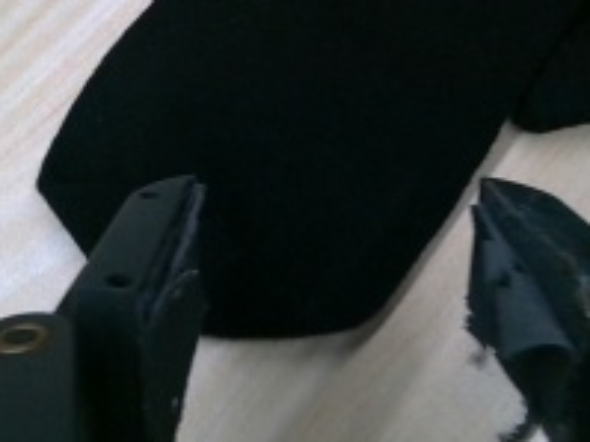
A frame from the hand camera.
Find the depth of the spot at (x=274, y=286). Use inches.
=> 5.2 in.
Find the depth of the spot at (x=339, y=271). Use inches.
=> 5.2 in.
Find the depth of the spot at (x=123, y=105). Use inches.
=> 5.7 in.
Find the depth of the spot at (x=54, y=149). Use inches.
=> 5.6 in.
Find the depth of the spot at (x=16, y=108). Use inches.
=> 5.8 in.
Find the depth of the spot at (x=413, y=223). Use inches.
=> 5.3 in.
